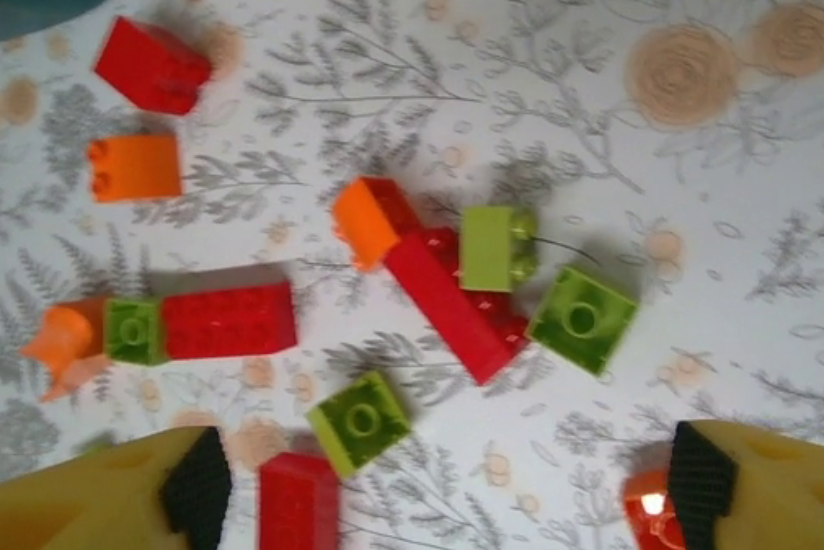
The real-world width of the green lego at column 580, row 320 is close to 31 millimetres.
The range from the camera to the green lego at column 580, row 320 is 237 millimetres.
